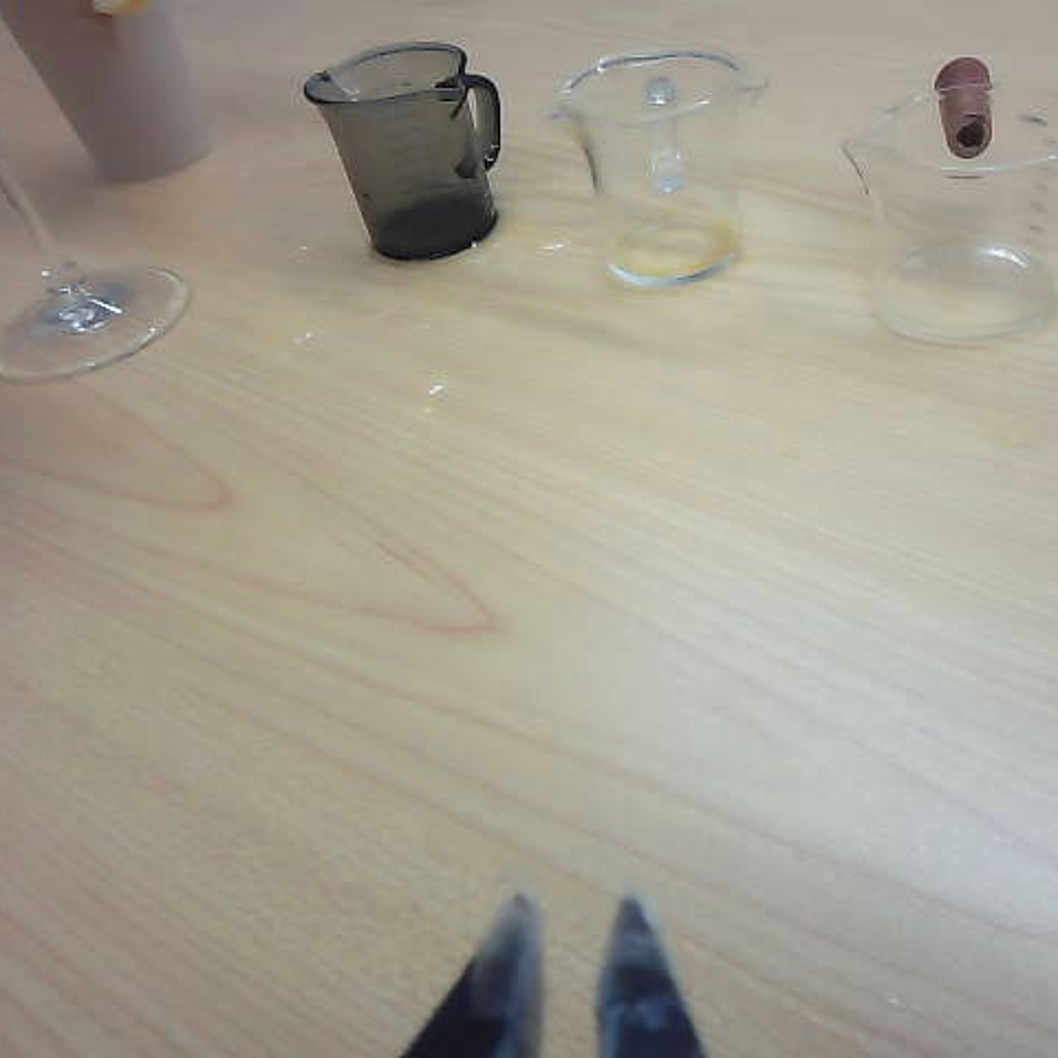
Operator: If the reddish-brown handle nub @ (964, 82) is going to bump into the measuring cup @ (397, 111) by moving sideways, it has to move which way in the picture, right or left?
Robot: Left
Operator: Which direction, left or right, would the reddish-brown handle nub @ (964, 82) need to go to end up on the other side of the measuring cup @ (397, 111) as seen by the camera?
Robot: Left
